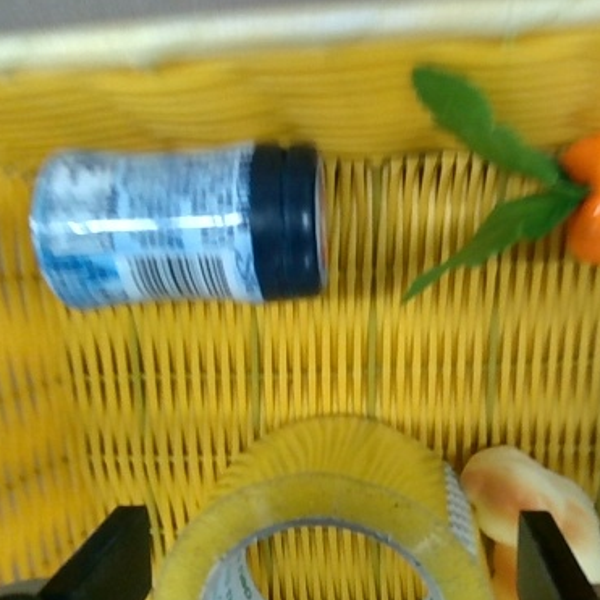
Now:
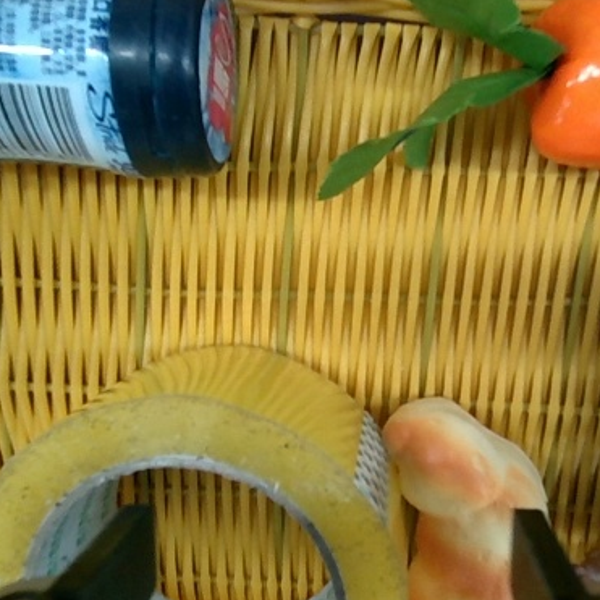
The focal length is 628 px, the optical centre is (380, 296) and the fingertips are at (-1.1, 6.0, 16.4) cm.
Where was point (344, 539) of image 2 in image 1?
[444, 574]
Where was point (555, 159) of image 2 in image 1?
[588, 261]
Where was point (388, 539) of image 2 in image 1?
[479, 571]
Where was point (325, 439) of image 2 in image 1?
[423, 495]
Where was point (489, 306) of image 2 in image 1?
[540, 368]
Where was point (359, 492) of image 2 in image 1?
[454, 537]
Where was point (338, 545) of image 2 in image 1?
[440, 579]
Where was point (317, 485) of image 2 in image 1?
[421, 534]
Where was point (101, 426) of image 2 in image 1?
[252, 499]
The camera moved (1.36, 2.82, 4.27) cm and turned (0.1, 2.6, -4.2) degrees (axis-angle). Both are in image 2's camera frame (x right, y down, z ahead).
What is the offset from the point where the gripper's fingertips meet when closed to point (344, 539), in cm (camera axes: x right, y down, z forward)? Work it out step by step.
Same point in image 1: (444, 574)
Lens distortion: small
With the camera's turn undone = (444, 574) rotated by (-0.1, -2.6, 4.2) degrees = (395, 577)
Disparity in x = 395 - 344 = 51 px
Pixels from centre = 395 - 380 = 15 px
Depth = (focal length * move right - pixels from centre * move ahead) / disparity = (628 * 1.36 - 15 * 4.27) / 51 = (854.08 - 64.05) / 51 = 790.03 / 51 = 15.5 cm
Right of the camera = (x - centre x) * depth / focal length = (344 - 380) * 15.5 / 628 = -0.9 cm
Down from the camera = (y - centre y) * depth / focal length = (539 - 296) * 15.5 / 628 = 6.0 cm
Offset = (right, down, depth) - fingertips = (-0.9, 6.0, 15.5) - (-1.1, 6.0, 16.4) = (0.2, 0.0, -0.9) cm
Between the fingers? yes
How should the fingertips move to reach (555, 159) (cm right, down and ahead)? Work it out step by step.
Same point in image 1: (588, 261)
Lens distortion: small
With the camera's turn undone = (588, 261) rotated by (-0.1, -2.6, 4.2) degrees = (559, 277)
Disparity in y = 277 - 159 = 118 px
Pixels from centre = 277 - 296 = -19 px
Depth = (focal length * move down - pixels from centre * move ahead) / disparity = (628 * 2.82 - (-19) * 4.27) / 118 = (1770.96 - (-81.13)) / 118 = 1852.09 / 118 = 15.7 cm
Right of the camera = (x - centre x) * depth / focal length = (555 - 380) * 15.7 / 628 = 4.4 cm
Down from the camera = (y - centre y) * depth / focal length = (159 - 296) * 15.7 / 628 = -3.4 cm
Offset = (right, down, depth) - fingertips = (4.4, -3.4, 15.7) - (-1.1, 6.0, 16.4) = (5.5, -9.4, -0.7) cm
Between the fingers? no
